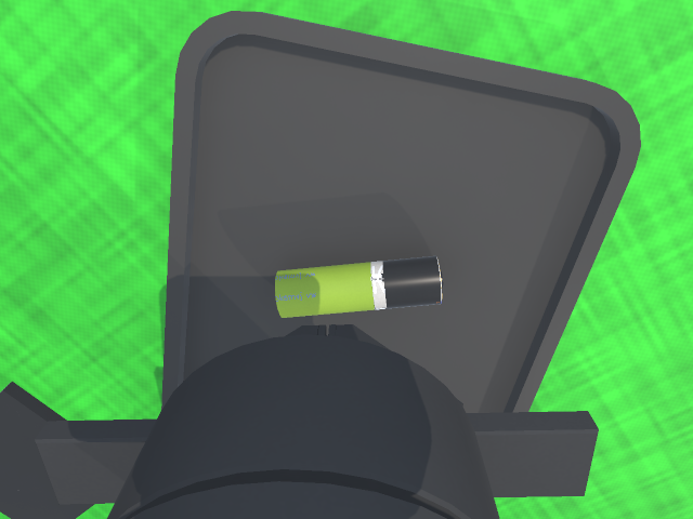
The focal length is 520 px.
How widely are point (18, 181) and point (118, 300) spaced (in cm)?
6.7

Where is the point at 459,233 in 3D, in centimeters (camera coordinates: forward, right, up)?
(22.4, 4.9, 1.2)

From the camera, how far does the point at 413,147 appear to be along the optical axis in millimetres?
210

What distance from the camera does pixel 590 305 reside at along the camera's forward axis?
0.240m

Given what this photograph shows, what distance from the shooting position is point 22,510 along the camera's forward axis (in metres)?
0.306

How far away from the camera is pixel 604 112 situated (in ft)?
0.636

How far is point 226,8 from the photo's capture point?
0.635 ft

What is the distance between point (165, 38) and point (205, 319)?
0.408 ft

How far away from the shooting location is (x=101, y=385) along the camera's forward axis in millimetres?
273

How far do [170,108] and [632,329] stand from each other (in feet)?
0.757

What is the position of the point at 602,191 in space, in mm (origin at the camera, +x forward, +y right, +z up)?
(207, 103, 27)

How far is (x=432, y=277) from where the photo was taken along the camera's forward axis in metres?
0.213

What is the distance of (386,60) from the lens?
18.8cm
